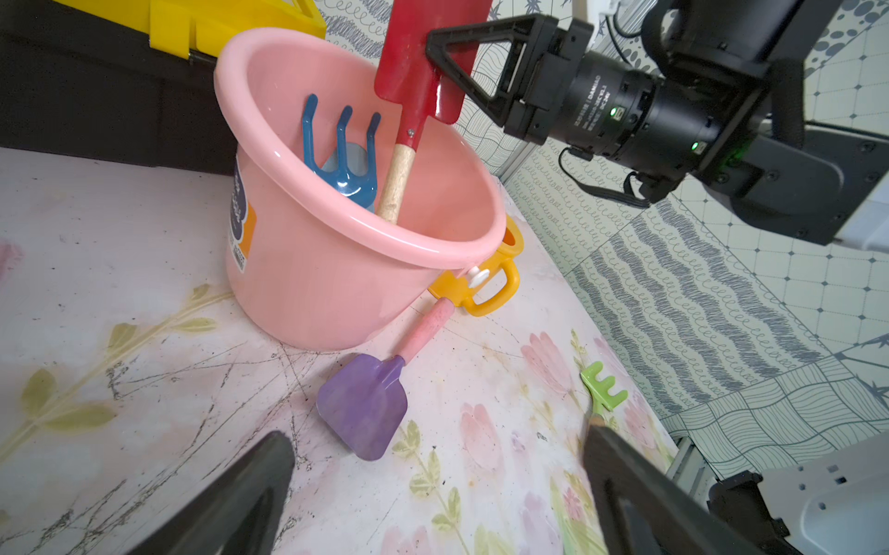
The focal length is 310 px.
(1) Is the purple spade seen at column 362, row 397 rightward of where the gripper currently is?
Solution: no
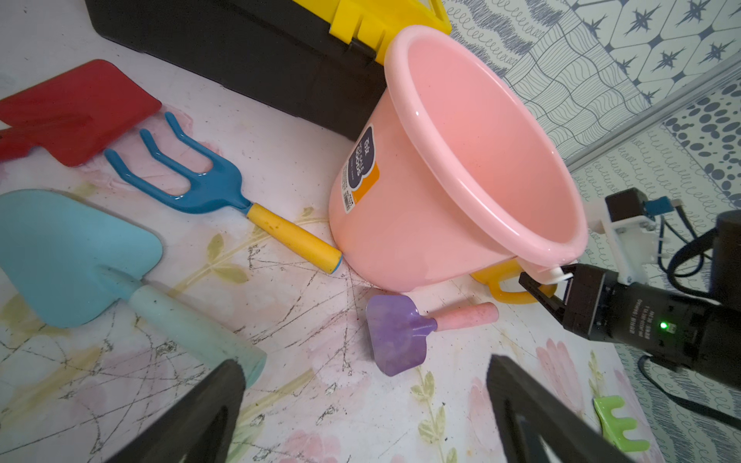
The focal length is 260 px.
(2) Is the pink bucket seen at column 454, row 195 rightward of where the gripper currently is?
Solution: yes
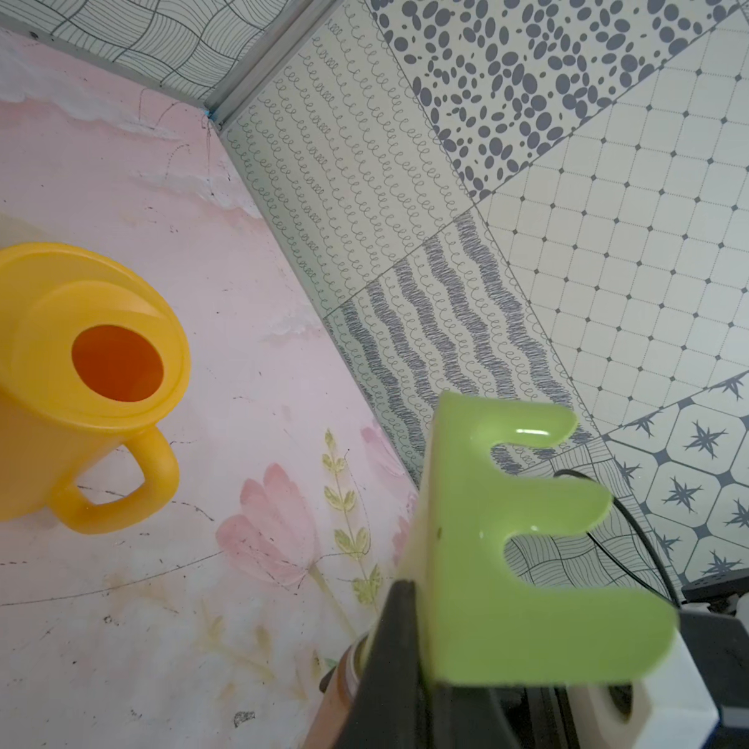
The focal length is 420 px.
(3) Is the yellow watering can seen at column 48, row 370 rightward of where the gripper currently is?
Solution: no
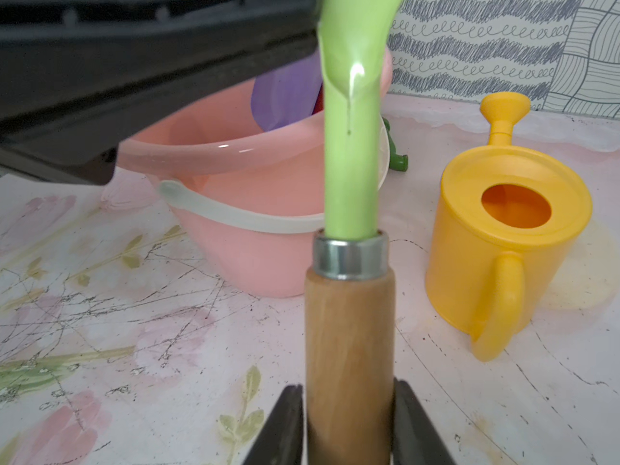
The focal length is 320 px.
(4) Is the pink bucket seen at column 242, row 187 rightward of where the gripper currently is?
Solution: no
